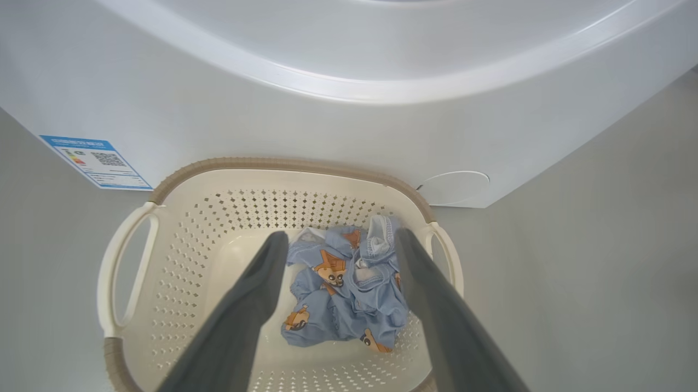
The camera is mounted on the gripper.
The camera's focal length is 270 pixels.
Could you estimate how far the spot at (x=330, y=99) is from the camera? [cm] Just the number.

22.2

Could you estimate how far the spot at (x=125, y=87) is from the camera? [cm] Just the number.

19.5

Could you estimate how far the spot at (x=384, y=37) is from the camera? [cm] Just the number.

19.2

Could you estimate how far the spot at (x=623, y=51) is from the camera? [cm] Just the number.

18.6

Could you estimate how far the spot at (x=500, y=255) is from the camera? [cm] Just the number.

43.8

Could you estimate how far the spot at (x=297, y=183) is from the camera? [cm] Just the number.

30.7

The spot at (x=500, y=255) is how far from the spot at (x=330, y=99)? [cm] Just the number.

38.2

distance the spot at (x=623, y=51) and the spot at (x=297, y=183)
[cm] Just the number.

30.3

